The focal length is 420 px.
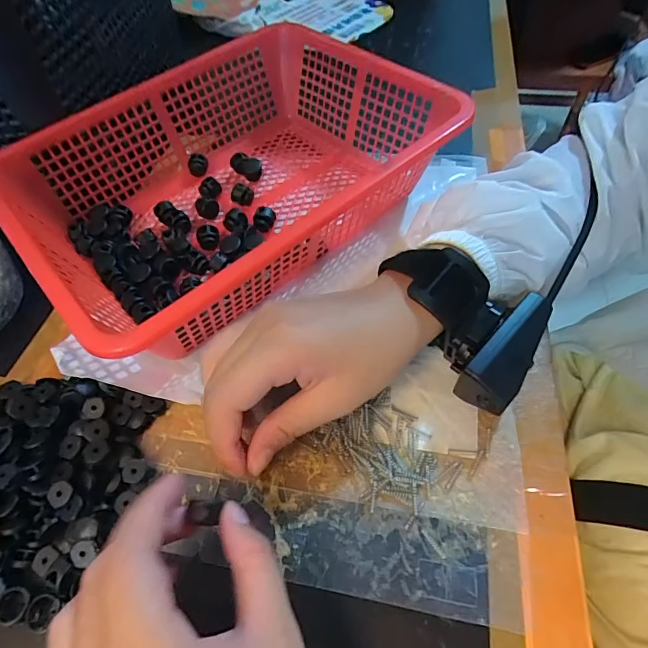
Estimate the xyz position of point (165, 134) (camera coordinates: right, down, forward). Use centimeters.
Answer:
(-13.8, -16.4, 36.6)

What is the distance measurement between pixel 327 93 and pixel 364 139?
5.5 cm

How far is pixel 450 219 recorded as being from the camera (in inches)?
10.76

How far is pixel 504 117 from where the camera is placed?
0.51 m

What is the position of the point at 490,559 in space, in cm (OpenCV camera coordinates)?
(8.3, 11.8, 20.9)

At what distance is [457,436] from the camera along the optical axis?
0.803 feet

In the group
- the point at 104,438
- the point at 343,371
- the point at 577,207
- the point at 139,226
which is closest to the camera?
the point at 343,371

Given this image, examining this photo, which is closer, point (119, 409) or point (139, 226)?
point (119, 409)

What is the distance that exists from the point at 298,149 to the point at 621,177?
0.844 feet

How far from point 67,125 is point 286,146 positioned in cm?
18.2

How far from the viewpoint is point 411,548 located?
8.41 inches

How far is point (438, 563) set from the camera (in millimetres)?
209

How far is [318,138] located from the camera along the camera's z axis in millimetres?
409

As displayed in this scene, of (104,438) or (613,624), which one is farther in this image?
(613,624)

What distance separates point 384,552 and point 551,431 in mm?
119

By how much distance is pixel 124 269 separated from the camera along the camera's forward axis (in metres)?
0.31

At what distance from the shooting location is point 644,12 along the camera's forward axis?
3.299ft

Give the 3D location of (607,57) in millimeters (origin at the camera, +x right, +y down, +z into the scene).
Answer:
(689, -648, 1071)

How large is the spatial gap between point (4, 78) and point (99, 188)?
89 mm

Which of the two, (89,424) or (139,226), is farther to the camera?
(139,226)

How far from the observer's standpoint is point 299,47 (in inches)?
15.26

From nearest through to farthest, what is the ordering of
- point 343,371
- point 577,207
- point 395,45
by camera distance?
point 343,371 → point 577,207 → point 395,45

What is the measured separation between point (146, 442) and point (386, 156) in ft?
0.99
